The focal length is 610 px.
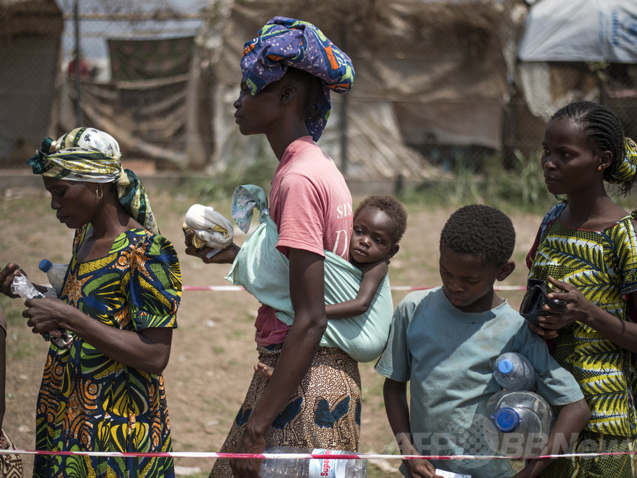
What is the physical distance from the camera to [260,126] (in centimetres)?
212

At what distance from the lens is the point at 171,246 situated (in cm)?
238

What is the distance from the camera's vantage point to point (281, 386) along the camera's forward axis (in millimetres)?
1949

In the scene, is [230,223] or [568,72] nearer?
[230,223]

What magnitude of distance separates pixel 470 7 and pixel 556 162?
885 cm

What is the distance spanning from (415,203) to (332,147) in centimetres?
178

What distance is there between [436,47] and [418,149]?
178 centimetres

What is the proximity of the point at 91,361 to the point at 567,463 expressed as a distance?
183 centimetres

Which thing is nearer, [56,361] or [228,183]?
[56,361]

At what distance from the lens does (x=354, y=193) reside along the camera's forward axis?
998 centimetres

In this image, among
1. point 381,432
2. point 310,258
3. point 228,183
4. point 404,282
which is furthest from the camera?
point 228,183

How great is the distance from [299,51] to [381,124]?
879 centimetres

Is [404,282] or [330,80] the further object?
[404,282]

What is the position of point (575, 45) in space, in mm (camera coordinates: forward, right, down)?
(9871, 4103, -3100)

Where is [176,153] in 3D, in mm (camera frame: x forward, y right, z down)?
(11178, -2607, -1569)

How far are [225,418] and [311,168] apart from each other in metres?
3.22

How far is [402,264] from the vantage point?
7549 mm

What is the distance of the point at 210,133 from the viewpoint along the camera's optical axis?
11.0 meters

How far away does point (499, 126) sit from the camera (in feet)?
35.8

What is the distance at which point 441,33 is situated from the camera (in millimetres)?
10543

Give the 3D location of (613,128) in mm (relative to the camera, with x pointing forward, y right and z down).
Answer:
(2311, 1103, -411)

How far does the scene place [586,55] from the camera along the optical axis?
9874 mm

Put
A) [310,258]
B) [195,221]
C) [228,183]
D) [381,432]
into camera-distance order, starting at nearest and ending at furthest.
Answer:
[310,258], [195,221], [381,432], [228,183]
